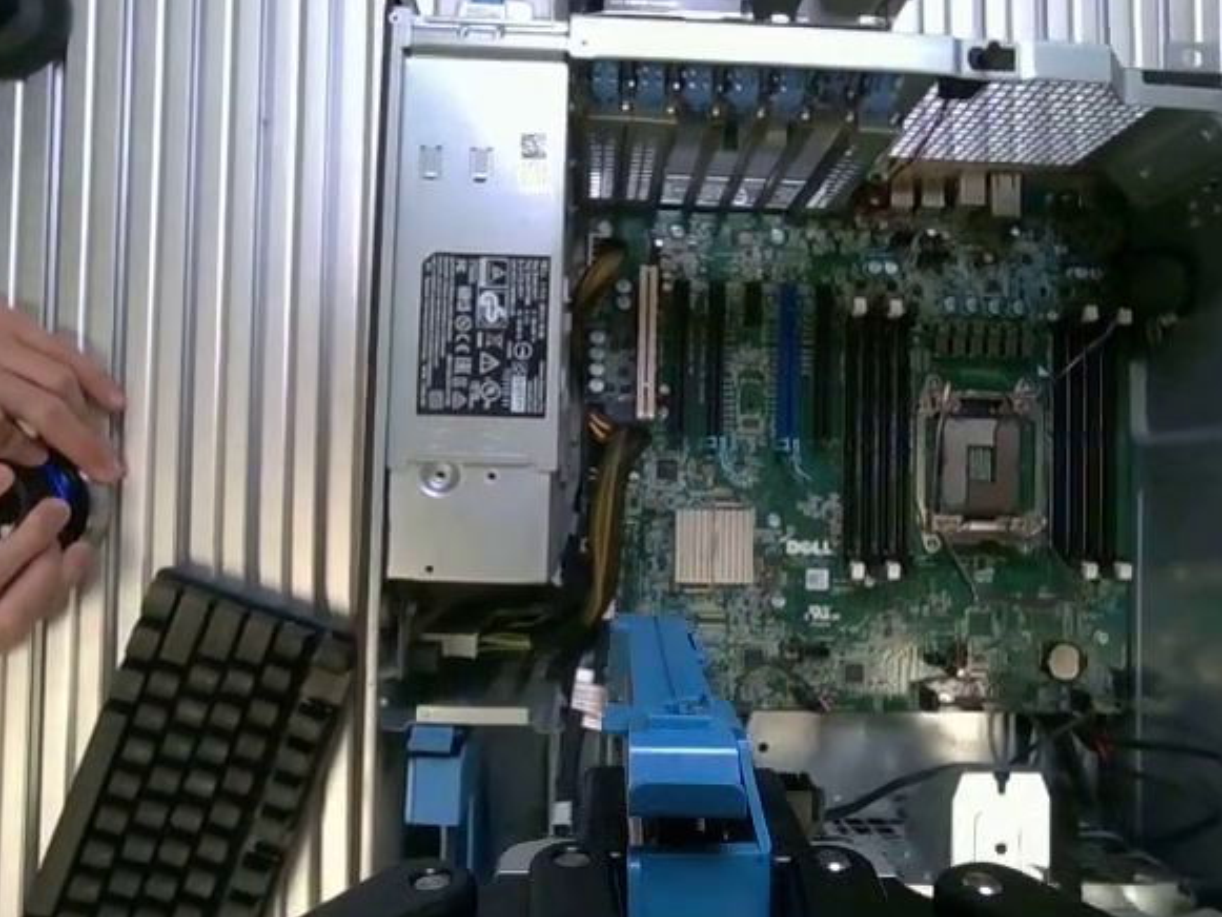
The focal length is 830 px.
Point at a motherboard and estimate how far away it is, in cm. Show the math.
Location: (878, 491)
Endpoints: (856, 209), (863, 709)
Size in the image = √((863 - 856)² + (709 - 209)²) = 500 px
True size ≈ 29.0 cm
Depth = focal length · true size / size in the image = 830 · 29.0 / 500 = 48.1 cm
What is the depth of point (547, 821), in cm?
42.3
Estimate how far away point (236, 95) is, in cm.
49.0
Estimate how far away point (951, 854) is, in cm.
39.0
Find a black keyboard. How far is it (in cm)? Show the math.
Location: (181, 821)
Endpoints: (83, 760), (292, 843)
Size in the image = √((292 - 83)² + (843 - 760)²) = 225 px
True size ≈ 12.2 cm
Depth = focal length · true size / size in the image = 830 · 12.2 / 225 = 45.0 cm
